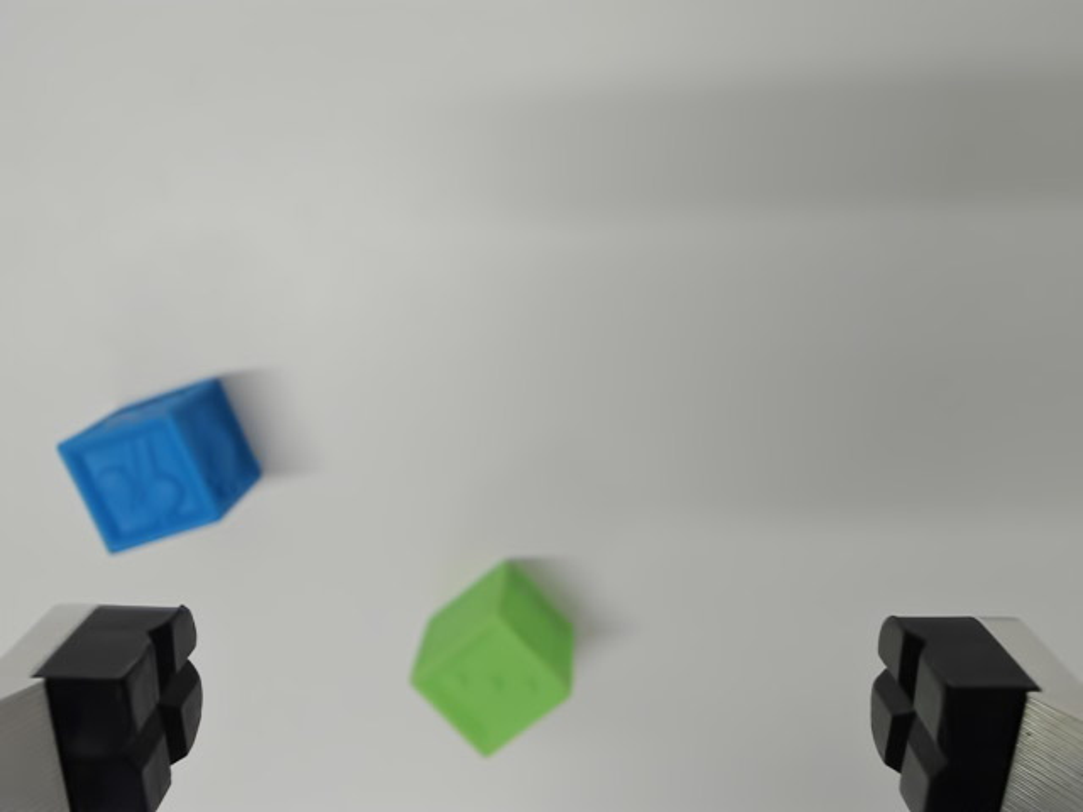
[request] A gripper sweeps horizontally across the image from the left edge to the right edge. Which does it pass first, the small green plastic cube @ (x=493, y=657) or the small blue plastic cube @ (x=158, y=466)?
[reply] the small blue plastic cube
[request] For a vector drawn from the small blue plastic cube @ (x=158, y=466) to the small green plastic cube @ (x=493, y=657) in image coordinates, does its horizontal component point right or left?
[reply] right
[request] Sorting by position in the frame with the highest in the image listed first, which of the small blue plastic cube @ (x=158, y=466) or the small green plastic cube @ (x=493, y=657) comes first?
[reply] the small blue plastic cube
